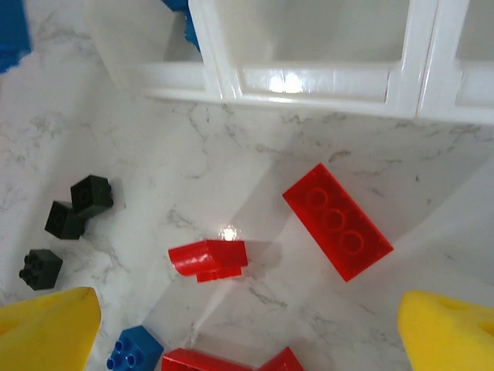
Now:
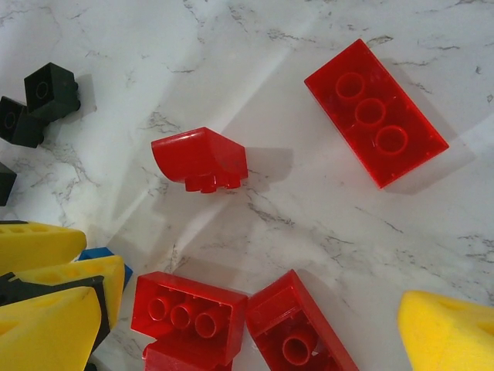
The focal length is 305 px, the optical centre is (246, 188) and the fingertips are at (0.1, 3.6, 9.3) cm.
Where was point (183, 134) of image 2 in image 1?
[192, 243]
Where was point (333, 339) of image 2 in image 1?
out of view
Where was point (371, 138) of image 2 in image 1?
[336, 241]
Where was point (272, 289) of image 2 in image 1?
[272, 364]
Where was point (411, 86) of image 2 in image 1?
[368, 191]
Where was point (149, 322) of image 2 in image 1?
out of view
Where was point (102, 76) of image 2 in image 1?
[129, 179]
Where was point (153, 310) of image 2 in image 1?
out of view
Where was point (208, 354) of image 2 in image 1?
out of view
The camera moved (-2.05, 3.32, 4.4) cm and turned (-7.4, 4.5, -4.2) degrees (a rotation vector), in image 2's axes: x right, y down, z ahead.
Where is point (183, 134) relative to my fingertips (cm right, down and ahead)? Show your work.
Match in image 1: (192, 243)
Lens distortion: small
With the camera's turn undone = (192, 243) rotated by (7.4, -4.5, 4.2) degrees = (165, 199)
Parallax in y = 199 - 134 = 65 px
Pixels from centre = 199 - 188 = 11 px
Depth = (focal length * move down - pixels from centre * move ahead) / parallax = (305 * 3.32 - 11 * 4.4) / 65 = (1012.6 - 48.4) / 65 = 964.2 / 65 = 14.8 cm
Right of the camera = (x - centre x) * depth / focal length = (183 - 246) * 14.8 / 305 = -3.1 cm
Down from the camera = (y - centre y) * depth / focal length = (134 - 188) * 14.8 / 305 = -2.6 cm
Offset = (right, down, depth) - fingertips = (-3.1, -2.6, 14.8) - (0.1, 3.6, 9.3) = (-3.2, -6.2, 5.5) cm
If I closed now, would that point be between the fingertips? no
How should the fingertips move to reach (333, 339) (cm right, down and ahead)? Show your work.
Match in image 1: out of view, so can't triangulate
Estimated depth ≈ 14.5 cm
Right of the camera = (x - centre x) * depth / focal length = (333 - 246) * 14.5 / 305 = 4.1 cm
Down from the camera = (y - centre y) * depth / focal length = (339 - 188) * 14.5 / 305 = 7.2 cm
Offset = (right, down, depth) - fingertips = (4.1, 7.2, 14.5) - (0.1, 3.6, 9.3) = (4.0, 3.6, 5.2) cm
If I closed now, would that point be between the fingertips? no
